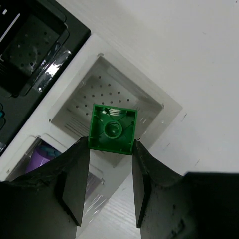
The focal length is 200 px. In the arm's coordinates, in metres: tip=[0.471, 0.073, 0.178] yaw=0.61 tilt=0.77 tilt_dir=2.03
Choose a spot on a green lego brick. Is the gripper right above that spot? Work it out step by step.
Green lego brick: pixel (113, 128)
Spot straight below the gripper: (110, 143)
Offset right in the picture ≈ 0.002 m
Offset up in the picture ≈ 0.011 m
Picture right, in the arm's axes = (cos(yaw), sin(yaw)) = (cos(0.61), sin(0.61)) = (0.820, 0.573)
Picture up, in the arm's axes = (-sin(yaw), cos(yaw)) = (-0.573, 0.820)
Move = offset right × picture right + offset up × picture up = 0.002 × (0.820, 0.573) + 0.011 × (-0.573, 0.820) = (-0.005, 0.010) m
Goal = tip + move = (0.471, 0.073) + (-0.005, 0.010) = (0.466, 0.083) m
Distance to move = √((-0.005)² + 0.010²) = 0.011 m
Lined up (within 0.02 m)? 0.011 < 0.02, so yes
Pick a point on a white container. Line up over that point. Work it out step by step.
White container: pixel (154, 101)
Spot straight below the gripper: (110, 143)
Offset right in the picture ≈ 0.046 m
Offset up in the picture ≈ 0.030 m
Picture right, in the arm's axes = (cos(yaw), sin(yaw)) = (cos(0.61), sin(0.61)) = (0.820, 0.573)
Picture up, in the arm's axes = (-sin(yaw), cos(yaw)) = (-0.573, 0.820)
Move = offset right × picture right + offset up × picture up = 0.046 × (0.820, 0.573) + 0.030 × (-0.573, 0.820) = (0.021, 0.051) m
Goal = tip + move = (0.471, 0.073) + (0.021, 0.051) = (0.492, 0.124) m
Distance to move = √(0.021² + 0.051²) = 0.055 m
Lined up before the move (within 0.02 m)? 0.055 ≥ 0.02, so no
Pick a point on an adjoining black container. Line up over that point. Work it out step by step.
Adjoining black container: pixel (74, 37)
Spot straight below the gripper: (110, 143)
Offset right in the picture ≈ -0.028 m
Offset up in the picture ≈ 0.084 m
Picture right, in the arm's axes = (cos(yaw), sin(yaw)) = (cos(0.61), sin(0.61)) = (0.820, 0.573)
Picture up, in the arm's axes = (-sin(yaw), cos(yaw)) = (-0.573, 0.820)
Move = offset right × picture right + offset up × picture up = -0.028 × (0.820, 0.573) + 0.084 × (-0.573, 0.820) = (-0.071, 0.053) m
Goal = tip + move = (0.471, 0.073) + (-0.071, 0.053) = (0.400, 0.126) m
Distance to move = √((-0.071)² + 0.053²) = 0.089 m
Lined up before the move (within 0.02 m)? 0.089 ≥ 0.02, so no
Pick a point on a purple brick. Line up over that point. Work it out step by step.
Purple brick: pixel (41, 154)
Spot straight below the gripper: (110, 143)
Offset right in the picture ≈ -0.072 m
Offset up in the picture ≈ -0.031 m
Picture right, in the arm's axes = (cos(yaw), sin(yaw)) = (cos(0.61), sin(0.61)) = (0.820, 0.573)
Picture up, in the arm's axes = (-sin(yaw), cos(yaw)) = (-0.573, 0.820)
Move = offset right × picture right + offset up × picture up = -0.072 × (0.820, 0.573) + (-0.031) × (-0.573, 0.820) = (-0.041, -0.067) m
Goal = tip + move = (0.471, 0.073) + (-0.041, -0.067) = (0.430, 0.006) m
Distance to move = √((-0.041)² + (-0.067)²) = 0.079 m
Lined up before the move (within 0.02 m)? 0.079 ≥ 0.02, so no
